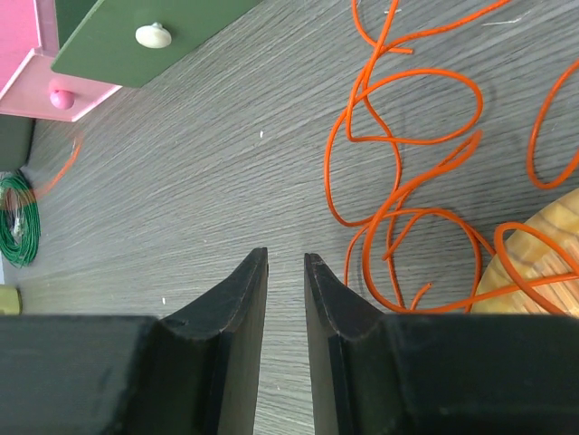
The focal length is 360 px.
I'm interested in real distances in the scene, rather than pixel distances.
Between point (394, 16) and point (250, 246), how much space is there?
149 millimetres

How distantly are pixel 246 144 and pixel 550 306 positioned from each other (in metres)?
0.176

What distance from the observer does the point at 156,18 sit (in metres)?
0.213

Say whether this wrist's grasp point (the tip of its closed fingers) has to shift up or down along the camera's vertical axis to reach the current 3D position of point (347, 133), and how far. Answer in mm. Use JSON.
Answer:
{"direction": "up", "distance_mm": 57}

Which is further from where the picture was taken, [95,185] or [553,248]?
[95,185]

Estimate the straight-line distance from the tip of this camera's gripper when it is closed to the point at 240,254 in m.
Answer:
0.090

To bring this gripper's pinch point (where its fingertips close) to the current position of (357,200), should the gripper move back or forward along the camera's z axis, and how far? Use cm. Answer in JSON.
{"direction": "forward", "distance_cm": 2.7}

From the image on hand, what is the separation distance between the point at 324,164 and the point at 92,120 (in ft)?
0.996

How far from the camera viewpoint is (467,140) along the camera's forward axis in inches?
5.61

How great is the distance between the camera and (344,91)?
0.178 meters

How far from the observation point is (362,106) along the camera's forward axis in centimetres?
17.2

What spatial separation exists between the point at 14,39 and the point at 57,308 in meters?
0.331

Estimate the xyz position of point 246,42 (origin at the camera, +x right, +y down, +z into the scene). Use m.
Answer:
(-0.028, -0.109, 0.220)

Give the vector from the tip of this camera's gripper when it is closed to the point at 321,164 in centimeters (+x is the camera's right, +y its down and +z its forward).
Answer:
(1.9, -4.6, 3.9)

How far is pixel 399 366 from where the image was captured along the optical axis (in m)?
0.033

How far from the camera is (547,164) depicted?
126 mm

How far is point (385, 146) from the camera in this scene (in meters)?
0.165

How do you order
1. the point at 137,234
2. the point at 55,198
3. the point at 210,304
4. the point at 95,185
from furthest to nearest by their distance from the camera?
the point at 55,198 → the point at 95,185 → the point at 137,234 → the point at 210,304

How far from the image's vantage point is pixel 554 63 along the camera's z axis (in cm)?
12.3

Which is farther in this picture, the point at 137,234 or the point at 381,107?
the point at 137,234

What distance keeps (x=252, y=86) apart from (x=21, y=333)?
0.207 m

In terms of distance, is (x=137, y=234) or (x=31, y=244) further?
(x=31, y=244)

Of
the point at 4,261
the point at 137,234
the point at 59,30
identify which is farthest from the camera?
the point at 4,261

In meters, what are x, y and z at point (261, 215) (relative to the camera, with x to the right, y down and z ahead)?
(-0.019, -0.001, 0.220)

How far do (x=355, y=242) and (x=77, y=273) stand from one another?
1.263 ft

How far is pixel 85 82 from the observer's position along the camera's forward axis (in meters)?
0.311

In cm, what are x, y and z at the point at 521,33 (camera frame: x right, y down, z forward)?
(8.5, -6.7, 12.9)
